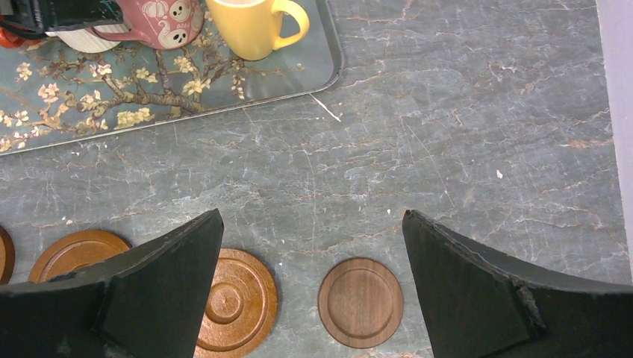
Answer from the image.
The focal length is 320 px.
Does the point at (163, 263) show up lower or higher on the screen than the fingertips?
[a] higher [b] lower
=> [b]
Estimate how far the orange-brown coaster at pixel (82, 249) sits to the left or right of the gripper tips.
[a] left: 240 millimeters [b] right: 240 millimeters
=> [a]
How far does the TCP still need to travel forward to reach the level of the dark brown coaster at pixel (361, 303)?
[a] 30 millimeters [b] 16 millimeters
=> [a]
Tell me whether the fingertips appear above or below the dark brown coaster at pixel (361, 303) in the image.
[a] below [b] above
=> [b]
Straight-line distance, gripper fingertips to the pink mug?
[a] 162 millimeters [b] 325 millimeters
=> [b]
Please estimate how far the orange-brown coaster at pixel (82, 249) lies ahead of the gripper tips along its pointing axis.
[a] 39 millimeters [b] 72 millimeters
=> [b]
